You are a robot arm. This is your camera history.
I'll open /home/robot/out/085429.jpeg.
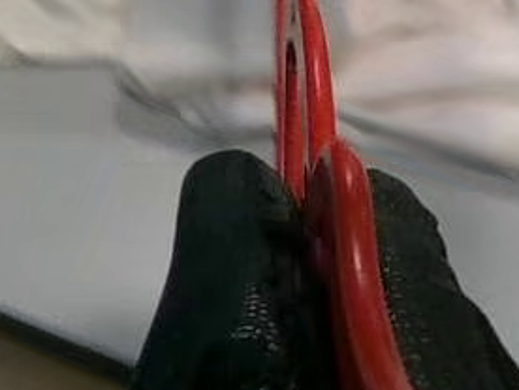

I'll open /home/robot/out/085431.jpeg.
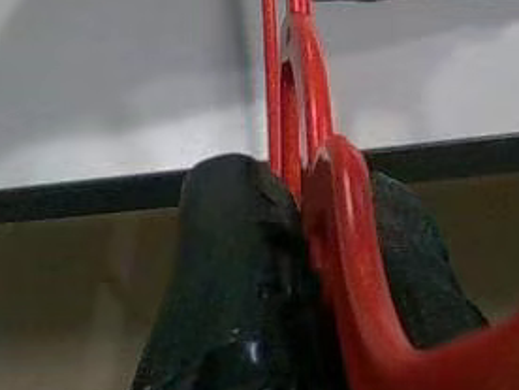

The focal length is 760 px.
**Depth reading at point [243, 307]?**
It's 2.5 inches away.

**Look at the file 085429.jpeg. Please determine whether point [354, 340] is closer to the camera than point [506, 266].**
yes

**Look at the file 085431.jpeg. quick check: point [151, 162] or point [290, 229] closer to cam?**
Point [290, 229] sits closer.

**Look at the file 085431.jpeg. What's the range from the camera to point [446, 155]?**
Maybe 7.9 inches.

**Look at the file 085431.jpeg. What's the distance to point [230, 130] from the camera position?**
Estimated at 8.4 inches.

